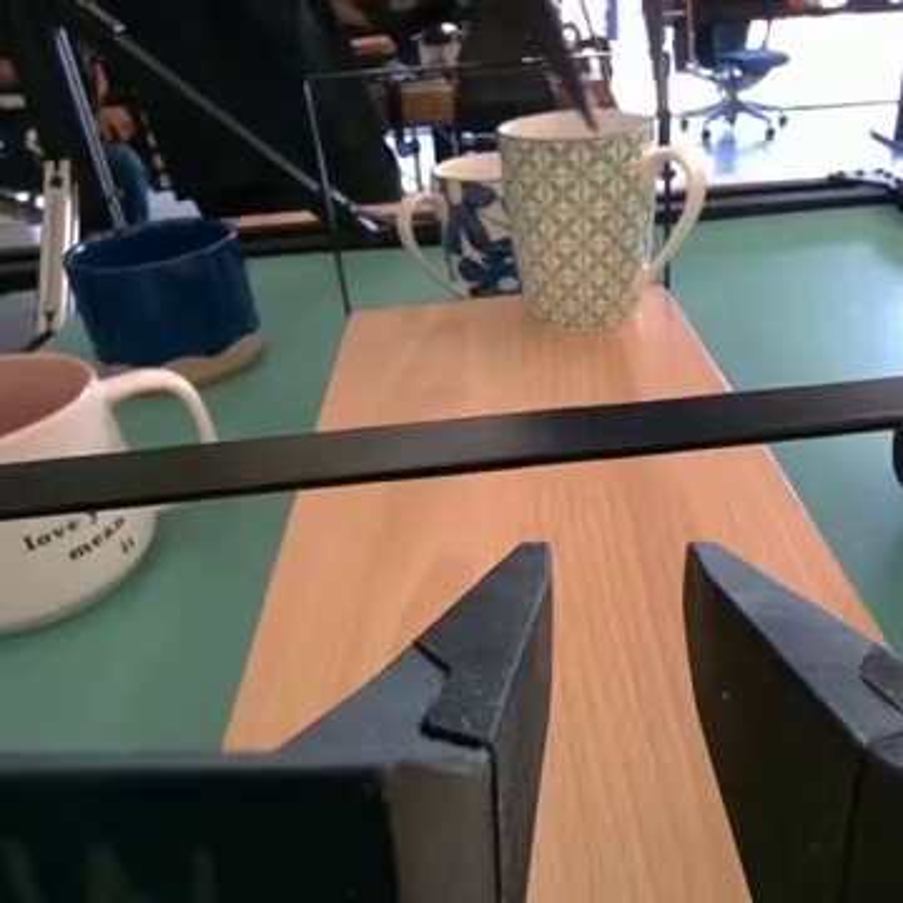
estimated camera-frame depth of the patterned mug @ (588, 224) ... 17.2 inches
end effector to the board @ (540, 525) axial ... 6.8 inches
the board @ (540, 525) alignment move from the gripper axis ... left: 0.8 inches, then down: 2.9 inches
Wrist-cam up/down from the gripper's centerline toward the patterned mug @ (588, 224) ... up
